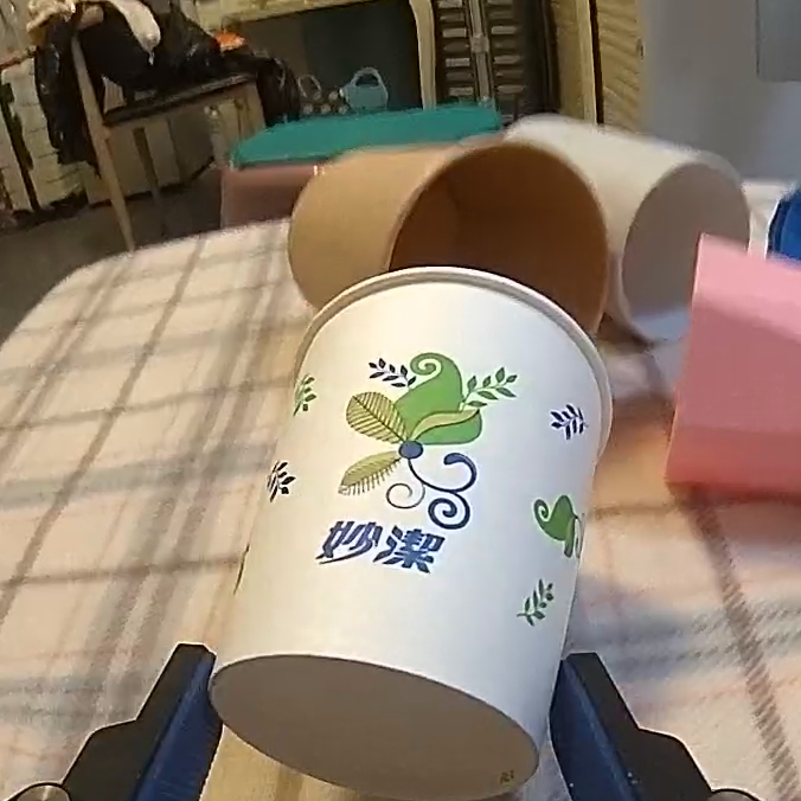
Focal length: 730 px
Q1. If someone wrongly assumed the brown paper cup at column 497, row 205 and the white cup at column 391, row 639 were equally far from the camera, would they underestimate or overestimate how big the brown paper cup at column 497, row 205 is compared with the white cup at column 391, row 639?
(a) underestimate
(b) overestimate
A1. (a)

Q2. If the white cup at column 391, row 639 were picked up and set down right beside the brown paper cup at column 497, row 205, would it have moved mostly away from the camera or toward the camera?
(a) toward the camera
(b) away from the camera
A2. (b)

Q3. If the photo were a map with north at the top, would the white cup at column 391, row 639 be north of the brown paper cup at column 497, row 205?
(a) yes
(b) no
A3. (b)

